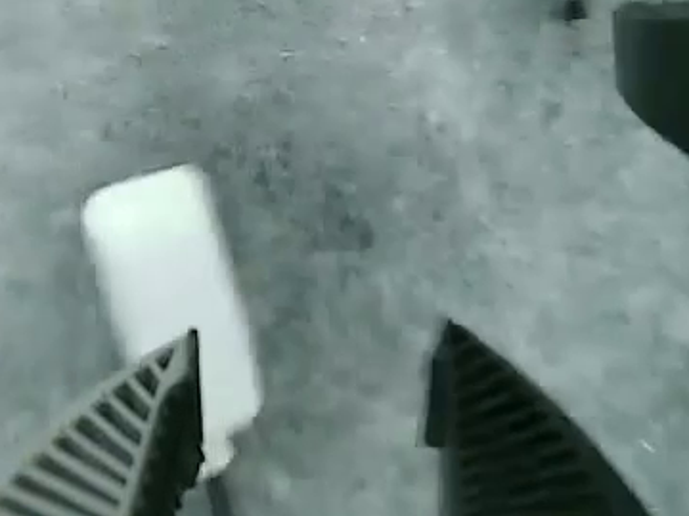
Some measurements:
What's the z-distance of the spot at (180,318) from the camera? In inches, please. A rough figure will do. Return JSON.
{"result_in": 6}

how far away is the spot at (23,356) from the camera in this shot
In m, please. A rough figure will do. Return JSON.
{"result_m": 0.16}

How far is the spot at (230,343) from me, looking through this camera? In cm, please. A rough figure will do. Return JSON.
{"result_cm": 16}

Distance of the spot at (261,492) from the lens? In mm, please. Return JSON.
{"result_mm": 178}

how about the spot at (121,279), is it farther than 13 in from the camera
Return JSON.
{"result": false}

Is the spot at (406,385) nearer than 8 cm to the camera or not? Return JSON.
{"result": false}

